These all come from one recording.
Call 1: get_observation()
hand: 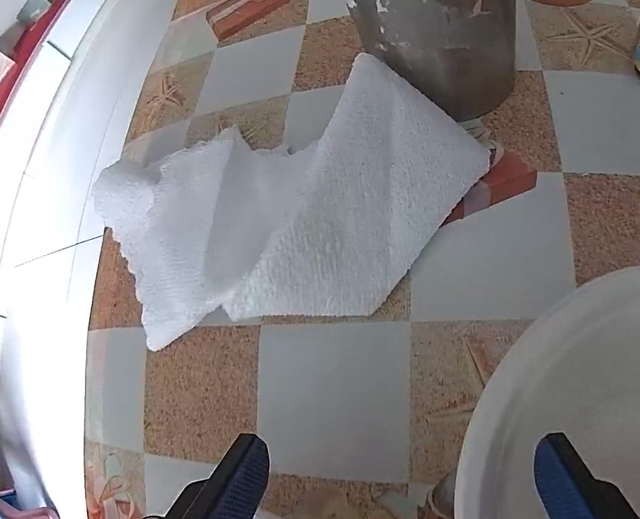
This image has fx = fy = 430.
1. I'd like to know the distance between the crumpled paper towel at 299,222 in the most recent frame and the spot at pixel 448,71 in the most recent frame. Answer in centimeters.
8.6cm
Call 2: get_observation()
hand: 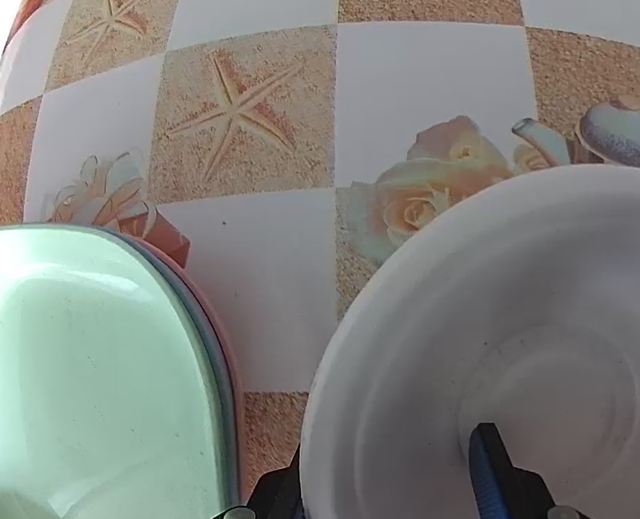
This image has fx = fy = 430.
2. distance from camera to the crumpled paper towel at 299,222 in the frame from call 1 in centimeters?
15.0cm
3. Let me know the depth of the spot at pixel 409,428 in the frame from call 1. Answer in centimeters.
15.3cm
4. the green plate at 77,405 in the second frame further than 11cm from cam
Yep
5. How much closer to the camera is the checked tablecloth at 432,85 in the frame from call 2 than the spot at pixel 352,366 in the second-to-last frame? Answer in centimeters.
3.0cm
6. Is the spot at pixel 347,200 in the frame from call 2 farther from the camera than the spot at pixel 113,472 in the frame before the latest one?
Nope
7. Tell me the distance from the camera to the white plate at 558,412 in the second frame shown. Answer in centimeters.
10.4cm
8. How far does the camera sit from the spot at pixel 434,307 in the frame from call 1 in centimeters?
16.4cm
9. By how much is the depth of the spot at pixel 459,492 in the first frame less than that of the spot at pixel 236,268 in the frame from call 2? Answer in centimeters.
4.1cm
